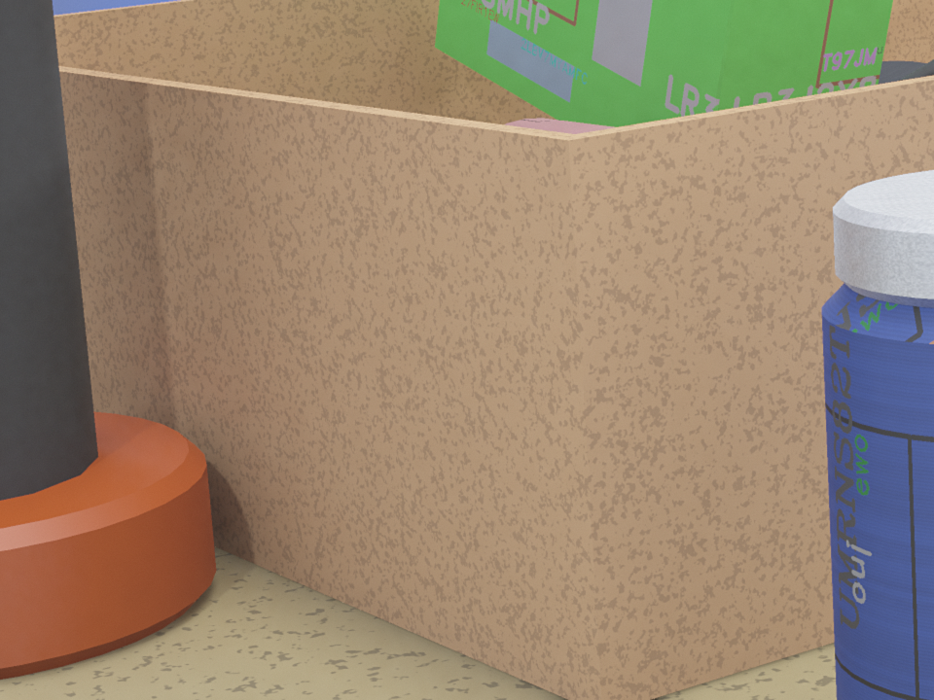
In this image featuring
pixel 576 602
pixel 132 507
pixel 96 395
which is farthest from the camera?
pixel 96 395

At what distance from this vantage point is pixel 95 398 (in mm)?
727

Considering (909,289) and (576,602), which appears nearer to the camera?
(909,289)

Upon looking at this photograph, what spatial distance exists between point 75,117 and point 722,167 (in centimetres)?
23.0

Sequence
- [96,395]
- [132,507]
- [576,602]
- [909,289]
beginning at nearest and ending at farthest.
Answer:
[909,289], [576,602], [132,507], [96,395]

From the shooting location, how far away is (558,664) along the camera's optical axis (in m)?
0.554

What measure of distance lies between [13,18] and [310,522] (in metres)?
0.139

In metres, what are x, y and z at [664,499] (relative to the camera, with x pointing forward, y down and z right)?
(0.544, 0.031, 0.041)

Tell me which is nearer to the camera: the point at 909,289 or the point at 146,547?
the point at 909,289

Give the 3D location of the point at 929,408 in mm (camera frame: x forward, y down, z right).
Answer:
(436, 10, 77)

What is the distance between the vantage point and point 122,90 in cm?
67.9

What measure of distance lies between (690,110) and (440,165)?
278 mm

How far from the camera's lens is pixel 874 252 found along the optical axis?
44.2cm

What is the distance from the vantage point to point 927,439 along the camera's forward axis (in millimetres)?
438

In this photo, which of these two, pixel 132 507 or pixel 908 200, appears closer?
pixel 908 200

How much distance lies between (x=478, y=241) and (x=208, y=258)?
124 mm

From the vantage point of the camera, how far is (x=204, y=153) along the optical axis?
0.647m

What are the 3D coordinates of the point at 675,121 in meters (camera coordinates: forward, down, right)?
(0.534, -0.047, 0.042)

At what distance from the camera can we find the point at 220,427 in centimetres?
66.7

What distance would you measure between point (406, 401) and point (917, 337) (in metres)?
0.176

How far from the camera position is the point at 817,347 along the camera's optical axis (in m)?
0.562

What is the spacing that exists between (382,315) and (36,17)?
0.351ft

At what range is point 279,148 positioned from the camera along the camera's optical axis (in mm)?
615
